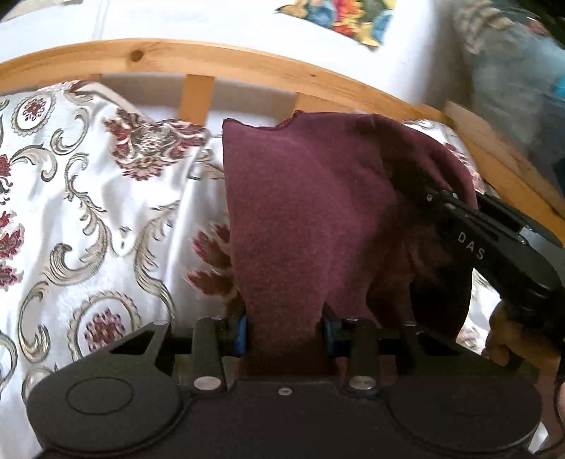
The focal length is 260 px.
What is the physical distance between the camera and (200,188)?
0.915 ft

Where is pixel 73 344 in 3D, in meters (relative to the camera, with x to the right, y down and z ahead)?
(-0.164, 0.079, 0.144)

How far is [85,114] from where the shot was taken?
0.25m

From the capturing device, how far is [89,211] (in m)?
0.22

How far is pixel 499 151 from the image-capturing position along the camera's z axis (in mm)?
403

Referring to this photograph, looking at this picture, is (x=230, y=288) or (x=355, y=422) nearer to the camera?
(x=355, y=422)

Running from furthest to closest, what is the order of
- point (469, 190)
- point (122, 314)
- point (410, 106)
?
point (410, 106)
point (122, 314)
point (469, 190)

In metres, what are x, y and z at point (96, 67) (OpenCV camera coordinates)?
(-0.280, -0.259, 0.247)

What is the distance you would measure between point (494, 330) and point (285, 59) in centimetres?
43.7

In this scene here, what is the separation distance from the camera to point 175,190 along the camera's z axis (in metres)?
0.28

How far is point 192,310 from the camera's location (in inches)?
7.74

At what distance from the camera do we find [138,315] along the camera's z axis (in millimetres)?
184

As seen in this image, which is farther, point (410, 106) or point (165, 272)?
point (410, 106)

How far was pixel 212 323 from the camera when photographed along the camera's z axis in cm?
9.6

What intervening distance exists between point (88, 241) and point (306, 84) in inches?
15.40

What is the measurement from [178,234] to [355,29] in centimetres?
50.5

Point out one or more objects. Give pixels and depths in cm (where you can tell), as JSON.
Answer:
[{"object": "wooden bed rail", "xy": [247, 67], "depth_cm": 33.9}, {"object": "small maroon garment", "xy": [307, 211]}, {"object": "patterned bedspread", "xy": [88, 197], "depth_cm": 23.5}]

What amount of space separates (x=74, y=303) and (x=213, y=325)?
166 millimetres
